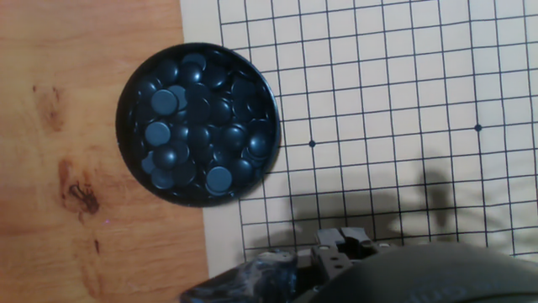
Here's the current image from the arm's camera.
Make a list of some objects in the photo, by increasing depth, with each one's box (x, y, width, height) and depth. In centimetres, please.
1. round black bowl: [116, 43, 164, 164], 30.9 cm
2. white grid go board: [182, 0, 356, 263], 33.4 cm

